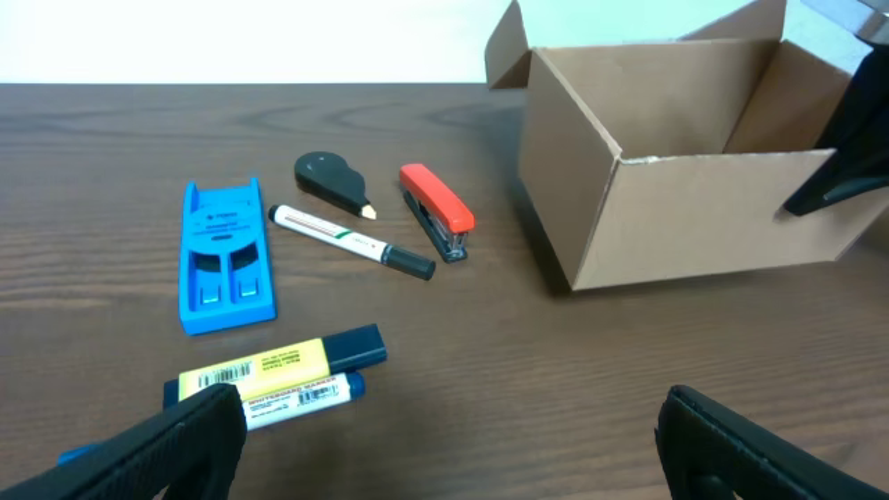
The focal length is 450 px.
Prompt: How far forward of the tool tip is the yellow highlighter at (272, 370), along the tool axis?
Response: The remaining forward travel before the fingers are even with the yellow highlighter at (272, 370) is 0.119 m.

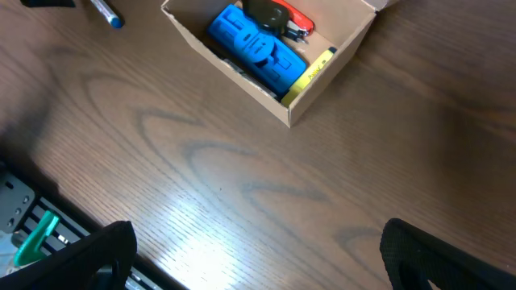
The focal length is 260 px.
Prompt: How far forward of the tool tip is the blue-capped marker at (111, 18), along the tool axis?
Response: The remaining forward travel before the fingers are even with the blue-capped marker at (111, 18) is 0.366 m.

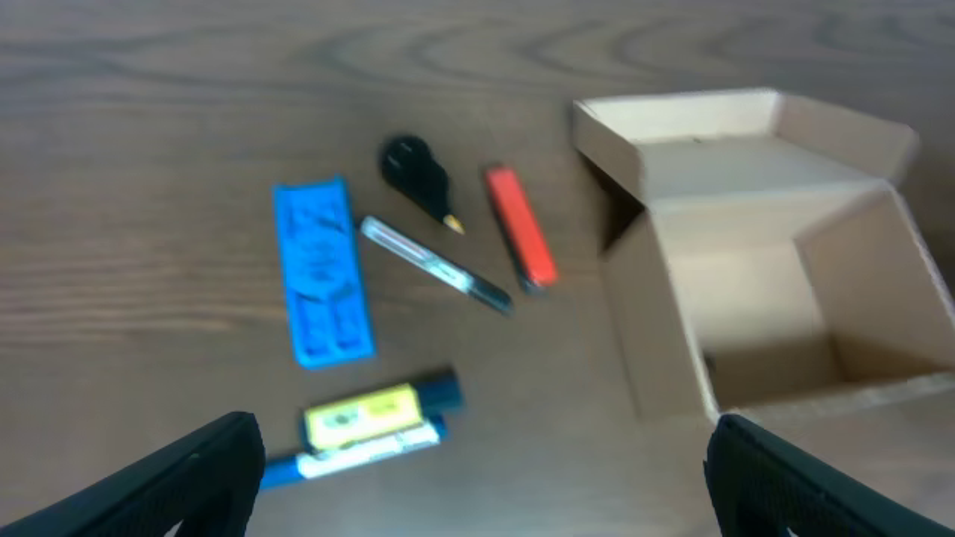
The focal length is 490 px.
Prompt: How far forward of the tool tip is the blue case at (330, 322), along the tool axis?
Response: The remaining forward travel before the fingers are even with the blue case at (330, 322) is 0.228 m.

